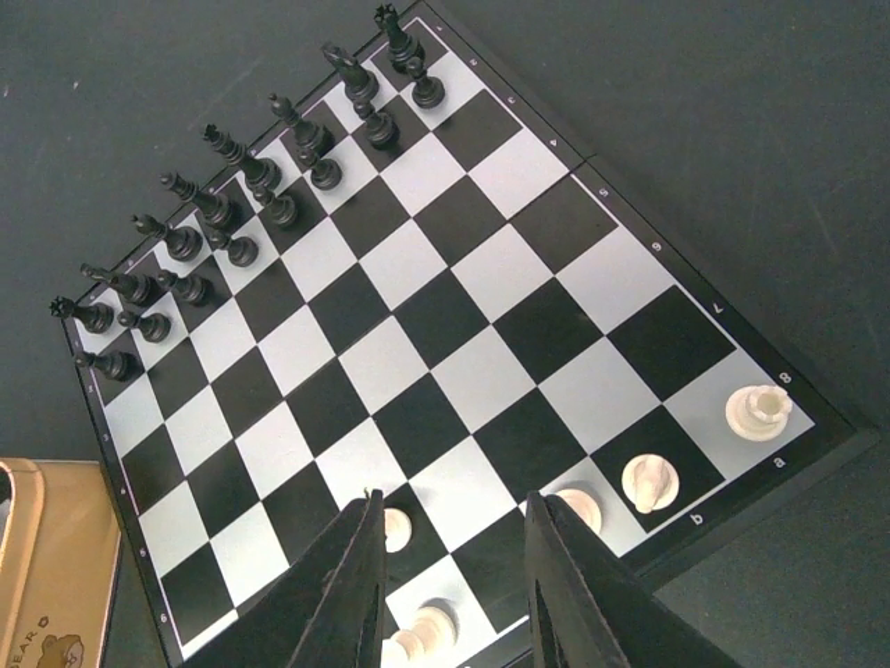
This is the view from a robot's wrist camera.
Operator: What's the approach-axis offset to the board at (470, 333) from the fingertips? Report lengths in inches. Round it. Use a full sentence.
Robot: Looking down the gripper's axis, the fingertips are behind the board at (470, 333) by 5 in.
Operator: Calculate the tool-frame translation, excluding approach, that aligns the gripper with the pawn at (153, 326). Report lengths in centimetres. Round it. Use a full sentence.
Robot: To line the gripper up with the pawn at (153, 326) in its own frame, it should move 15 cm left and 4 cm down.
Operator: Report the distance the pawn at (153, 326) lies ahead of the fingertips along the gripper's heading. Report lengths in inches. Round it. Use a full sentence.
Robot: The gripper's remaining advance to be level with the pawn at (153, 326) is 7 in.
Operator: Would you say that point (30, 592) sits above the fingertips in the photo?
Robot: No.
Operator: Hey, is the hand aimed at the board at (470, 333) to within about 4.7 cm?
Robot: Yes.
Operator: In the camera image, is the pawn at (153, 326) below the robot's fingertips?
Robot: No.
